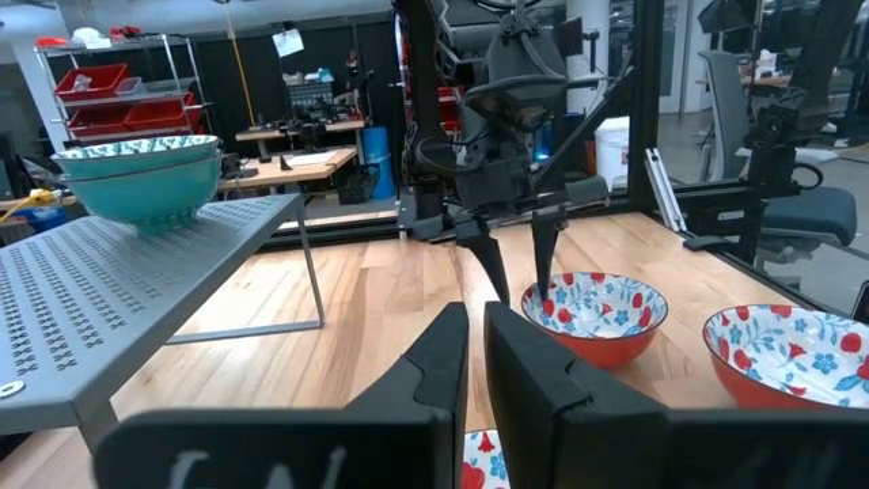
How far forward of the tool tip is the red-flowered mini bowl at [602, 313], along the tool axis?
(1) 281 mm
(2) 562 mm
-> 1
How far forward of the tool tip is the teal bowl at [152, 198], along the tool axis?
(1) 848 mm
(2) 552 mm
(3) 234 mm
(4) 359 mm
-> 3
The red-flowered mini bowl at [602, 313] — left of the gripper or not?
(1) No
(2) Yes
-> 1
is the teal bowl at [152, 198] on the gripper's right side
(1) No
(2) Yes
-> 1
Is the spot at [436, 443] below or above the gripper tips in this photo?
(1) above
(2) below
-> 2
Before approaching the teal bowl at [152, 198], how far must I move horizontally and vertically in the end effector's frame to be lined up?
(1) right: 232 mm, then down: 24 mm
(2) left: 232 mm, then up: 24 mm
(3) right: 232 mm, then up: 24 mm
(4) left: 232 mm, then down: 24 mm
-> 4
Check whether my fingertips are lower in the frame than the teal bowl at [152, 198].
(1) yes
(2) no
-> 1
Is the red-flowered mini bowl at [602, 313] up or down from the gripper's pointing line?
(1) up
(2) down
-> 2
